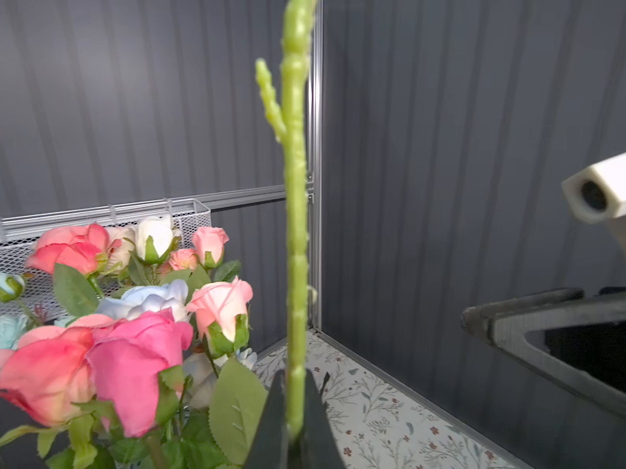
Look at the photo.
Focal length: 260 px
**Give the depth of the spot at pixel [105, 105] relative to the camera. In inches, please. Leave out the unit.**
16.9

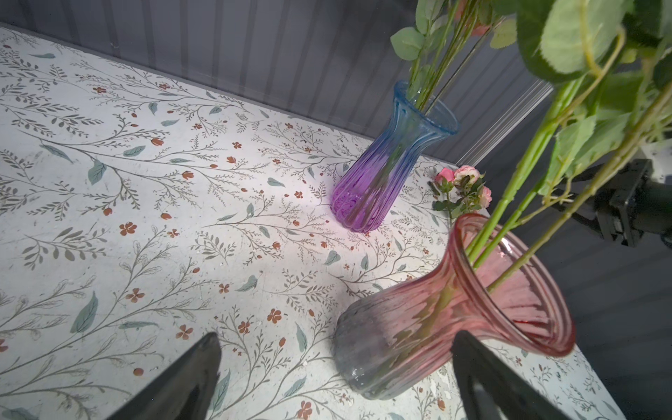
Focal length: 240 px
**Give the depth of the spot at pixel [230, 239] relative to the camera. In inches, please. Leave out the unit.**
12.7

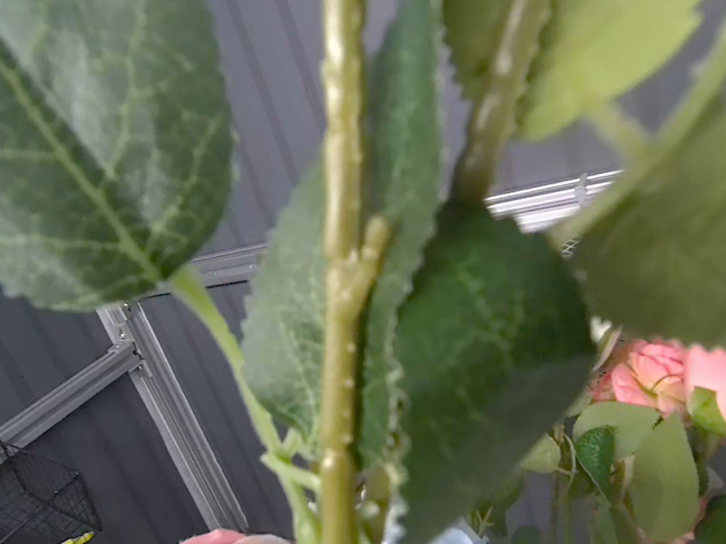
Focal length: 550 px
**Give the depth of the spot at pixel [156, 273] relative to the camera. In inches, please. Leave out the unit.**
2.8

